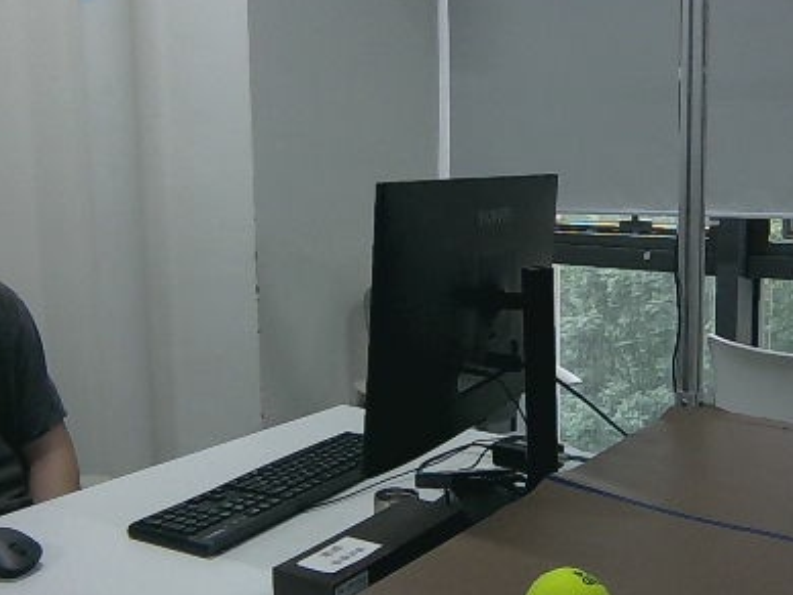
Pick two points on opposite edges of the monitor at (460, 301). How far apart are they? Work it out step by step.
Real size: about 31.6 cm
Endpoints: (460, 178), (460, 430)
Size in the image = 430 - 178 = 252 px
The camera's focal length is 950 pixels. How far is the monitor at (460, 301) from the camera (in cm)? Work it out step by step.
Depth = focal length * real size / size in the image = 950 * 31.6 / 252 = 119.1 cm
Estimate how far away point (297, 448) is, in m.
1.546
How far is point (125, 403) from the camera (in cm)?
252.6
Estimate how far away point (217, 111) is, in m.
2.363
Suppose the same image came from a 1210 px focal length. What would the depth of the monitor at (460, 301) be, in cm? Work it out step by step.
Depth = focal length * real size / size in the image = 1210 * 31.6 / 252 = 151.7 cm
